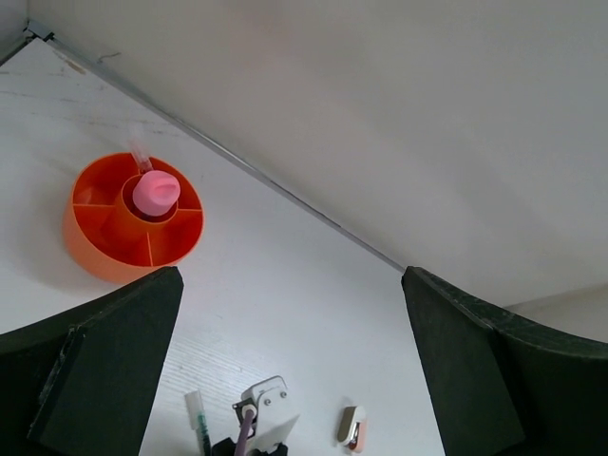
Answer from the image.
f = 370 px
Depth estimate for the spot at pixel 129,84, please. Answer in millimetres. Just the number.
611
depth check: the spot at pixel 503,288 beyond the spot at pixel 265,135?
yes
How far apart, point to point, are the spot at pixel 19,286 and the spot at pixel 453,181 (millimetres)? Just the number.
643
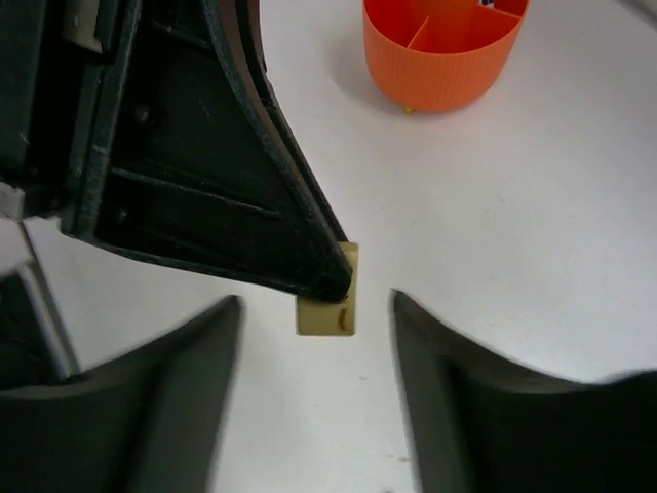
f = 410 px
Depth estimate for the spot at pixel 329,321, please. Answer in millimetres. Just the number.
148
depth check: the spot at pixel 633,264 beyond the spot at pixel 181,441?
yes
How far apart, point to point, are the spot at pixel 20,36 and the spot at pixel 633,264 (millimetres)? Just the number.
438
